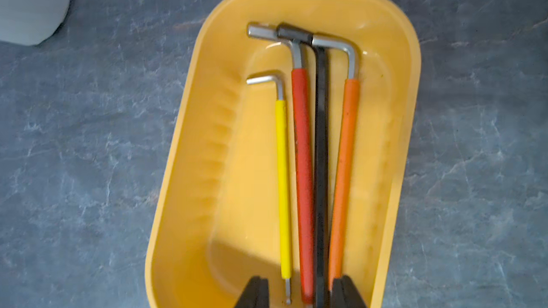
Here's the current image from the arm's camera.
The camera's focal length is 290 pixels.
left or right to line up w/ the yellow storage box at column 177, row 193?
left
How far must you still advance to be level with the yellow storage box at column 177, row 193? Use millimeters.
about 117 millimeters
